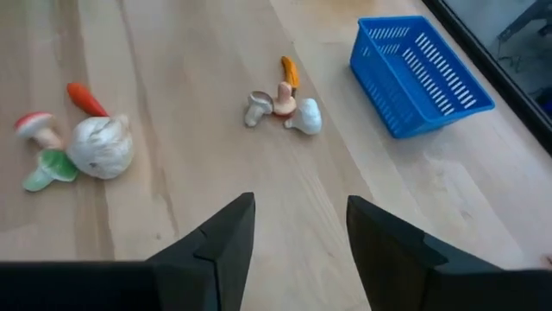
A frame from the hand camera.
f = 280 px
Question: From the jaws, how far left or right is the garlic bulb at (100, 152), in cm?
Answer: 14.0 centimetres left.

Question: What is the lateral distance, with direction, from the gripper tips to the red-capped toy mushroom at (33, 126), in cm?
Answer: 20.1 centimetres left.

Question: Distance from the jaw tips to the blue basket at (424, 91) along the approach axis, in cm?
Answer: 28.9 centimetres.

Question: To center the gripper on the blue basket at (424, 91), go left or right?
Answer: Right.

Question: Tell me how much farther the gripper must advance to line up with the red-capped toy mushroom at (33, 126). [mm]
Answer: 113 millimetres.

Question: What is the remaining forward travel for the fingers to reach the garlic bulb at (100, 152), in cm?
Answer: 9.5 centimetres.

